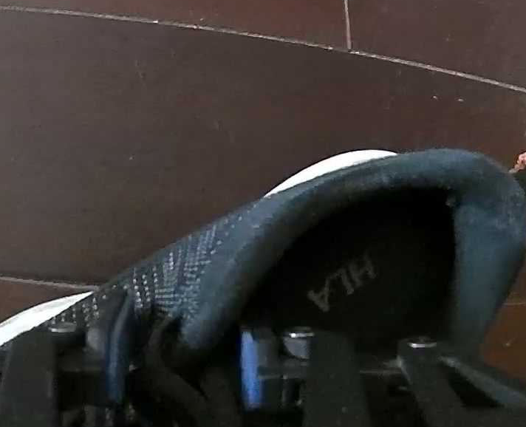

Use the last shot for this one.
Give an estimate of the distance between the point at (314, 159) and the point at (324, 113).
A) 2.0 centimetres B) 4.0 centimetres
A

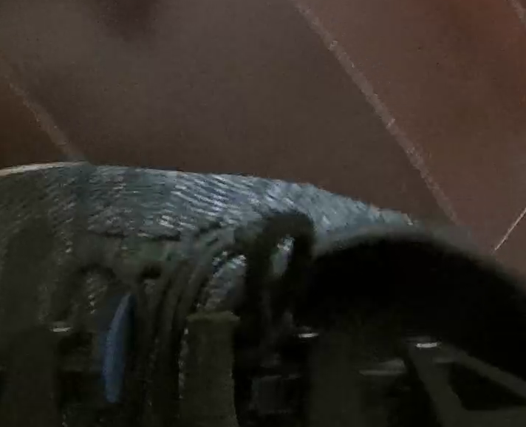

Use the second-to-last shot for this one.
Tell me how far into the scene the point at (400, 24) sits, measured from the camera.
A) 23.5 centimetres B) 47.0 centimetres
A

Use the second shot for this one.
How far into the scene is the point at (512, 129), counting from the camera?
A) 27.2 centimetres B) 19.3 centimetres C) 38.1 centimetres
A

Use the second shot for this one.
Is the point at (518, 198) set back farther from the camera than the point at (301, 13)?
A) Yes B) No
A

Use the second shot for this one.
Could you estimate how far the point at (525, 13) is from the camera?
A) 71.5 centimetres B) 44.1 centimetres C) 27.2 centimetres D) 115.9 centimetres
C

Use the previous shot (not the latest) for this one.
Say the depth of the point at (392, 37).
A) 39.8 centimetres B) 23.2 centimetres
B

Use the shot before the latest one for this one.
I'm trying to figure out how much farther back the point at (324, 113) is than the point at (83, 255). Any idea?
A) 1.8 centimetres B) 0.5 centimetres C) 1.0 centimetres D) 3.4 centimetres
D

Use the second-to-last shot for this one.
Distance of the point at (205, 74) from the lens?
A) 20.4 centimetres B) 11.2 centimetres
A

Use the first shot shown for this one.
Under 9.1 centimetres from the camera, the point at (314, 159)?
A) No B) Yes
A

